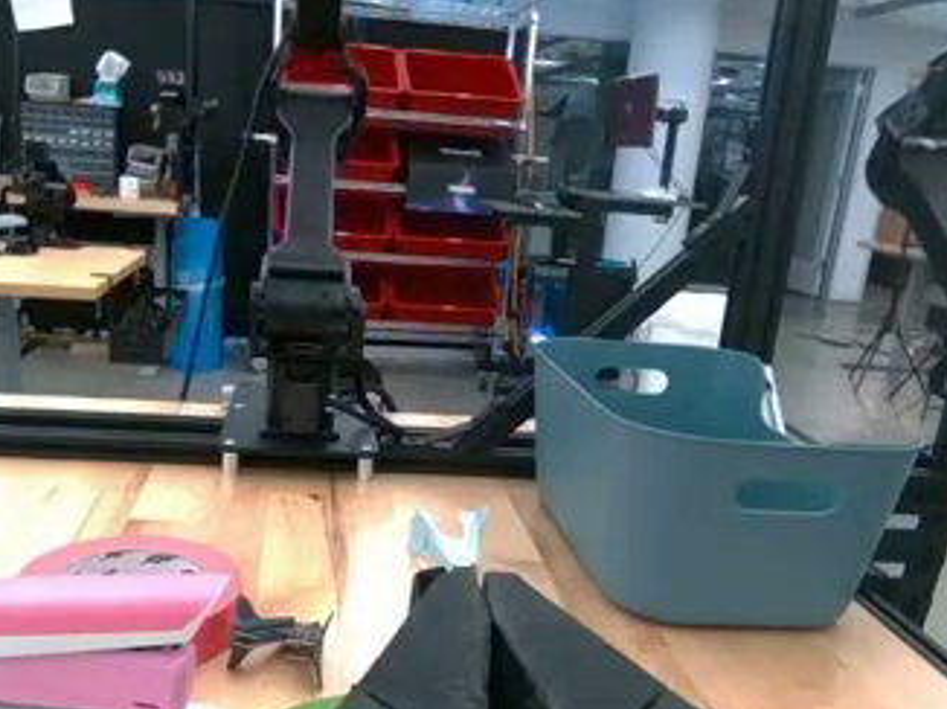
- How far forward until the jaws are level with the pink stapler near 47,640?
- 0.239 metres
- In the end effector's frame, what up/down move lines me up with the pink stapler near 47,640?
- down: 0.146 metres
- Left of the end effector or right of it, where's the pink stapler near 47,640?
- left
